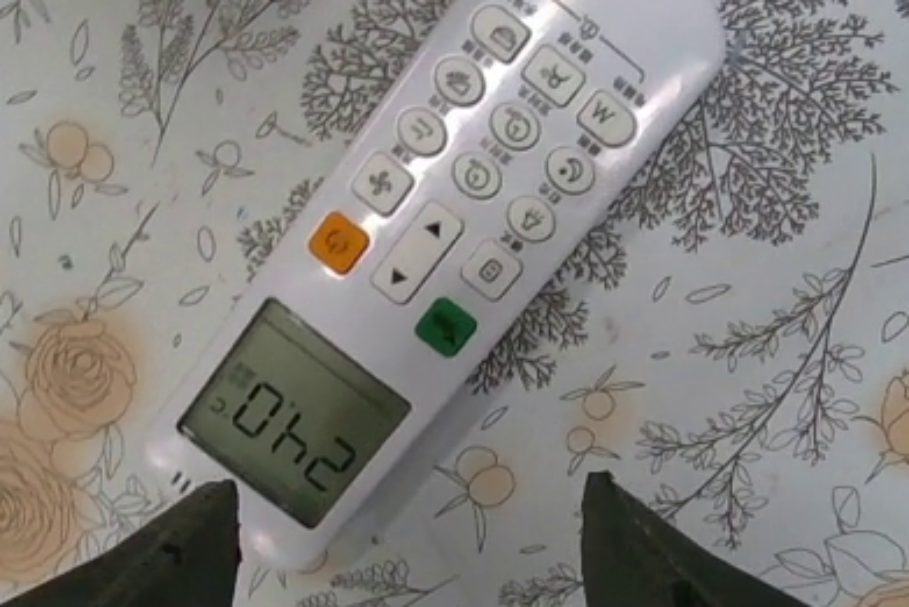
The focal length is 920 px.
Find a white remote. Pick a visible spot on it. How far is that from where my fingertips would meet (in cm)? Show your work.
Where the fingertips would meet: pixel (410, 507), depth ≈ 14.9 cm
White remote: pixel (575, 47), depth ≈ 16.3 cm
Forward = object depth - fingertip depth = 16.3 - 14.9 = 1.4 cm
Right of the fingertips ≈ 2.9 cm
Down from the fingertips ≈ -8.0 cm
Total distance = √(forward² + right² + down²) = √(1.4² + 2.9² + (-8.0)²) = 8.6 cm
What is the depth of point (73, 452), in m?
0.218
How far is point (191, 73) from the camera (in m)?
0.194
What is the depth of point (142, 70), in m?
0.196
